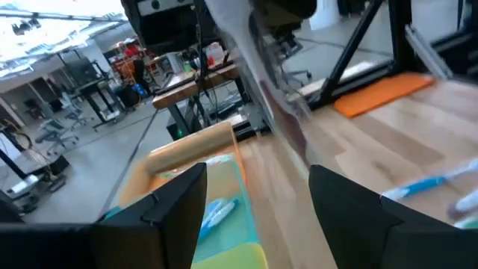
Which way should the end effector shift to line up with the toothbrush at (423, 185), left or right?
Right.
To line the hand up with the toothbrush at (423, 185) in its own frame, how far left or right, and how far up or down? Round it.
24 cm to the right, 12 cm down.
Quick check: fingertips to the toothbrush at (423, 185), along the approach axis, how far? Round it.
19 cm.
